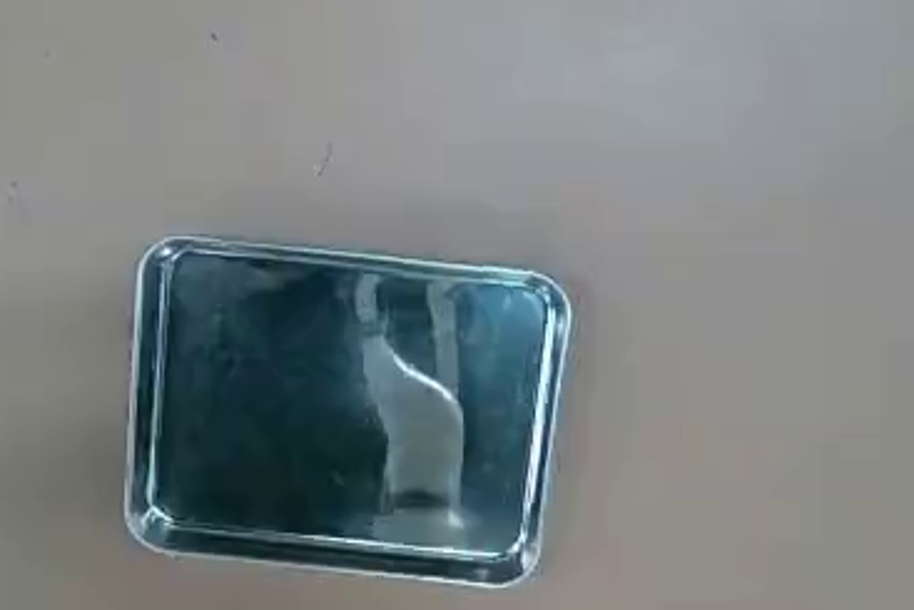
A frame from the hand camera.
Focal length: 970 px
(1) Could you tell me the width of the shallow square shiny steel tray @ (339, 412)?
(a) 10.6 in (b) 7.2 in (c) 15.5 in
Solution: (a)
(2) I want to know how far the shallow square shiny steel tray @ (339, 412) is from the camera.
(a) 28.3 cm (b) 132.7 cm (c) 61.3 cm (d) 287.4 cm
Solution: (c)
